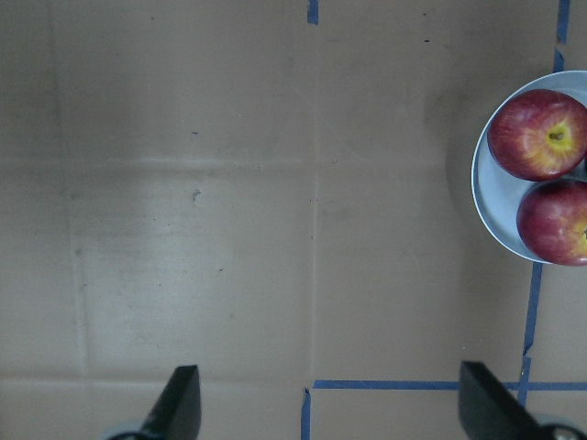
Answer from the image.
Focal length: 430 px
Fingertips: closer than 580 millimeters to the plate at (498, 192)? (yes/no)
Yes
